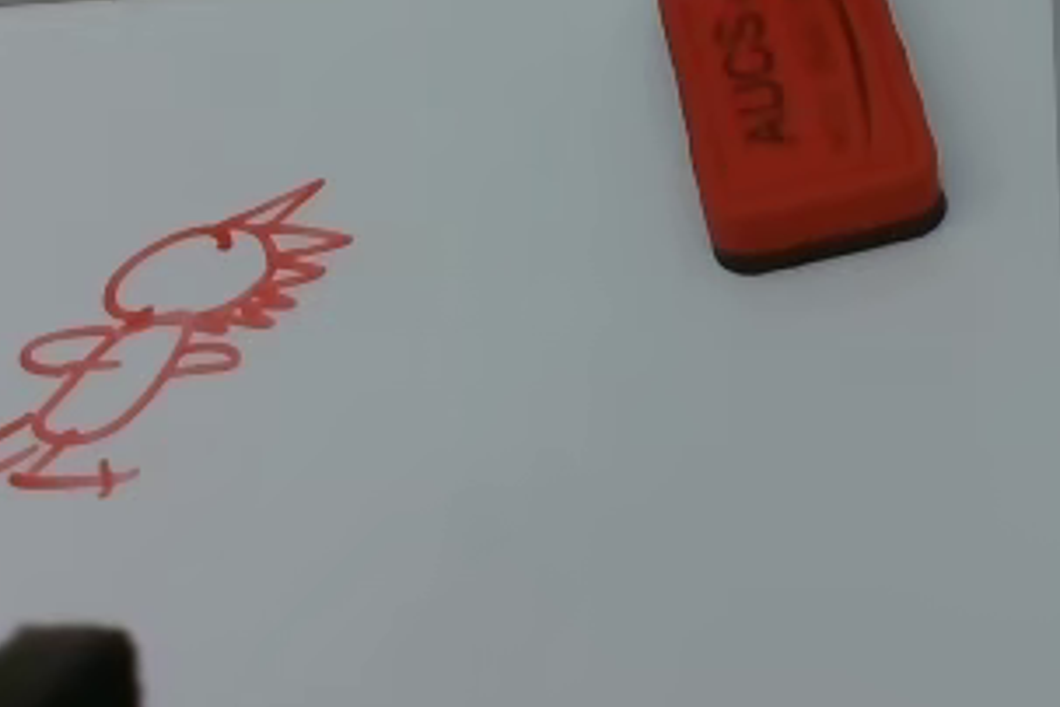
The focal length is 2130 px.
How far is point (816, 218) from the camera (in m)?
0.49
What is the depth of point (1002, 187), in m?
0.51
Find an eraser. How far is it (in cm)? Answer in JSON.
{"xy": [799, 85], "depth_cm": 51.8}
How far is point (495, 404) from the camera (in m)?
0.49
